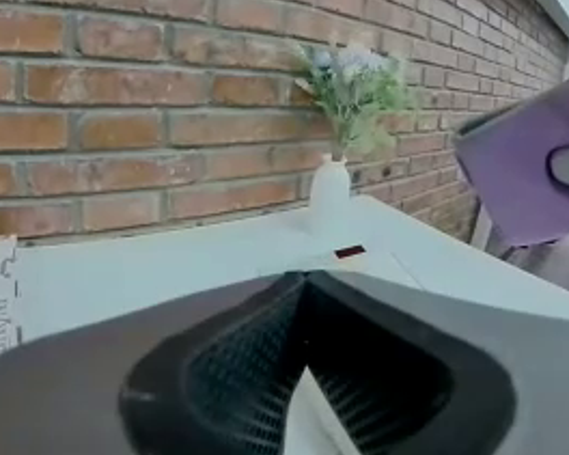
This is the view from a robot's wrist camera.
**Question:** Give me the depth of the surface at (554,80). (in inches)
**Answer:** 59.1 inches

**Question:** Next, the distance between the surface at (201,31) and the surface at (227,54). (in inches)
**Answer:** 2.1 inches

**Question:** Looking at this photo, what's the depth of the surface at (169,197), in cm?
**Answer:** 47.6 centimeters

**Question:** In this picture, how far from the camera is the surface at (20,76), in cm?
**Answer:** 29.4 centimeters

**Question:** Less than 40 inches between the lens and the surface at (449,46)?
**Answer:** yes

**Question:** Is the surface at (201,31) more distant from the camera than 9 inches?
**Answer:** yes

